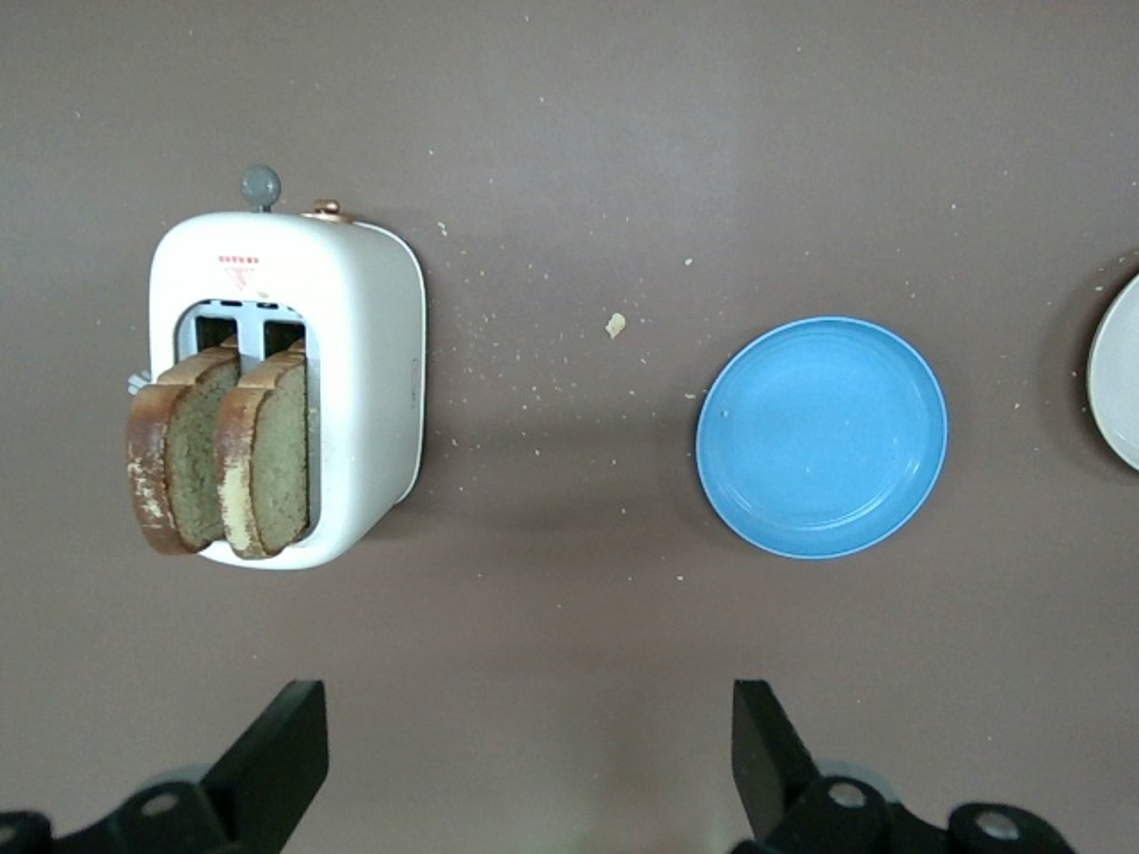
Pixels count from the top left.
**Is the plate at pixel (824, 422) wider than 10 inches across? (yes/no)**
no

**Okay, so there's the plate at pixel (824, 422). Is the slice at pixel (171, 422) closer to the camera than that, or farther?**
closer

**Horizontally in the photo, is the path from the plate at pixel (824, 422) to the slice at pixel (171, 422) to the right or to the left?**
left

